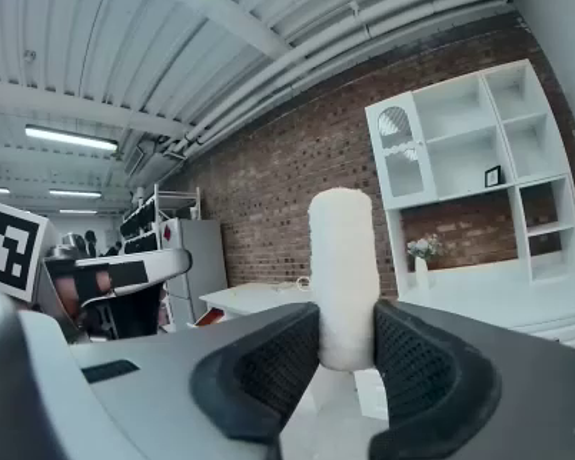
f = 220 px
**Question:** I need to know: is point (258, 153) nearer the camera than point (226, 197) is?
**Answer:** Yes.

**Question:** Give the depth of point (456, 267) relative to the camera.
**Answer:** Approximately 1.03 m.

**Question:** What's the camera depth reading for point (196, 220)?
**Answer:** Approximately 2.45 m.

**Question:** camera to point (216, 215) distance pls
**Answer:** Approximately 2.84 m.

